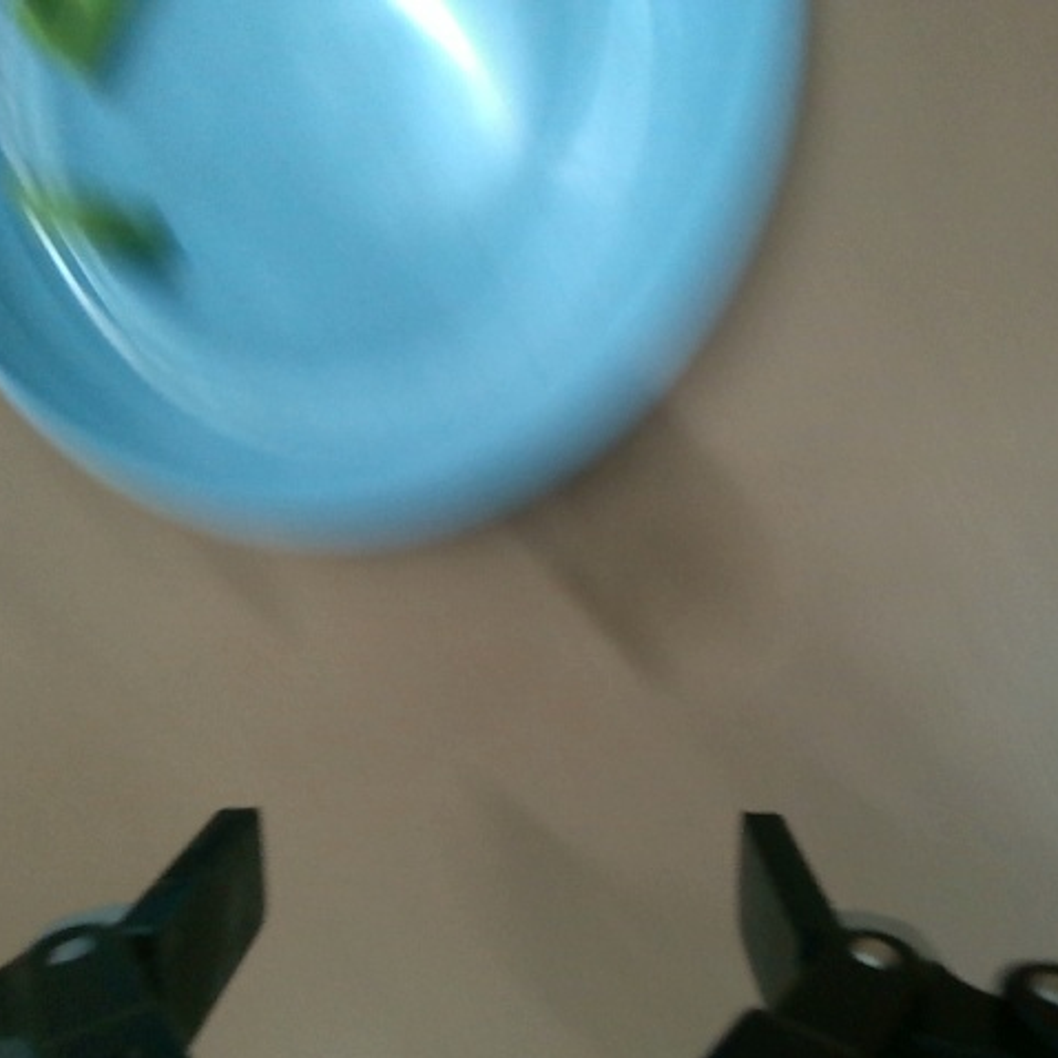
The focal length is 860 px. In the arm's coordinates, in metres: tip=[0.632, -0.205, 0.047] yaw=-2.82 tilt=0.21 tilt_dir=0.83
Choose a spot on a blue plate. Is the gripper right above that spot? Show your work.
Blue plate: pixel (465, 222)
Where the gripper would land: (553, 745)
Error right in the picture ≈ -0.016 m
Error up in the picture ≈ 0.126 m
Picture right, in the arm's axes = (cos(yaw), sin(yaw)) = (cos(-2.82), sin(-2.82)) = (-0.949, -0.316)
Picture up, in the arm's axes = (-sin(yaw), cos(yaw)) = (0.316, -0.949)
Move = error right × picture right + error up × picture up = -0.016 × (-0.949, -0.316) + 0.126 × (0.316, -0.949) = (0.055, -0.115) m
Target = tip + move = (0.632, -0.205) + (0.055, -0.115) = (0.687, -0.320) m
Distance to move = √(0.055² + (-0.115)²) = 0.127 m
Lined up (within 0.02 m)? 0.127 ≥ 0.02, so no
